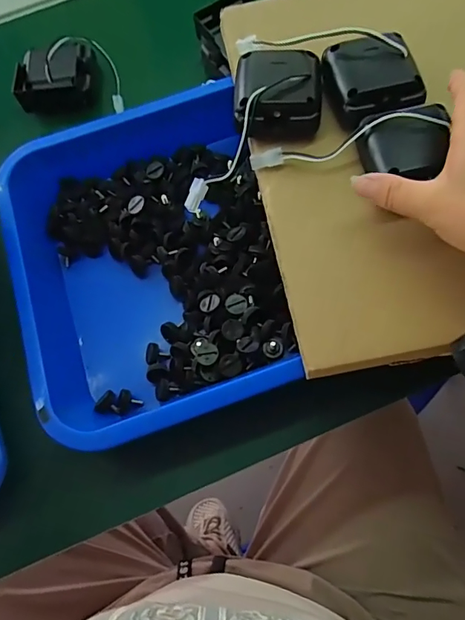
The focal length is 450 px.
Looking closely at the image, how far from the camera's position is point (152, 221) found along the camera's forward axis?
1.247 ft

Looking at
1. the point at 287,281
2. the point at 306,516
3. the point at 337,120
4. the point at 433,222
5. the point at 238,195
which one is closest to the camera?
the point at 433,222

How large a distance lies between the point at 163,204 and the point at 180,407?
181 mm

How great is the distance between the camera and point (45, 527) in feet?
1.036

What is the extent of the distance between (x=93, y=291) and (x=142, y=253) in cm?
5.5

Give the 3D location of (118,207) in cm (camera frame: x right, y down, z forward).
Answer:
(-9.8, -8.8, 39.1)

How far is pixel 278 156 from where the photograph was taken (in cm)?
34.0

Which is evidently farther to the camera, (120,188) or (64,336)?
(120,188)

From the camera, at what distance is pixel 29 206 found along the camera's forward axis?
0.377 metres

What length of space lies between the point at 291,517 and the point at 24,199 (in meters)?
0.394

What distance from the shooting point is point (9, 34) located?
19.28 inches

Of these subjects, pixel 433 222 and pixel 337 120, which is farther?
pixel 337 120

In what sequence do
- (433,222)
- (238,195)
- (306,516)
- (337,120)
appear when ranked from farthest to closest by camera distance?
(306,516) > (238,195) > (337,120) > (433,222)

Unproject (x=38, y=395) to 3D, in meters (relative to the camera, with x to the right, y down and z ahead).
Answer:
(-0.130, 0.057, 0.303)

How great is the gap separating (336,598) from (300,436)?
181 millimetres

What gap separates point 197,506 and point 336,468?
519 millimetres

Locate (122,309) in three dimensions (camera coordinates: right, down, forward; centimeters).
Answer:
(-9.2, 0.0, 38.1)

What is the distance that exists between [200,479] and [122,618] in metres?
0.096

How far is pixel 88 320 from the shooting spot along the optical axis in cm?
37.1

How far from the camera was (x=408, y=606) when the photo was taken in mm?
401

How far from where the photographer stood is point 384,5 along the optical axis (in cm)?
39.7

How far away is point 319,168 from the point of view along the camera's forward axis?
337 millimetres

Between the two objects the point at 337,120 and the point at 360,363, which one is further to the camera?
the point at 337,120
